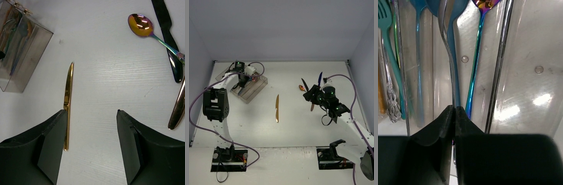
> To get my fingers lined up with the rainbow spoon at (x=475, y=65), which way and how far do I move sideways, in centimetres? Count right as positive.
2.0
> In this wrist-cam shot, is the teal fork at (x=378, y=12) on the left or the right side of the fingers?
left
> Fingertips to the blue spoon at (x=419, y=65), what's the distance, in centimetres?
8.0
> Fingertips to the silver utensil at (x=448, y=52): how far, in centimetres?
6.4
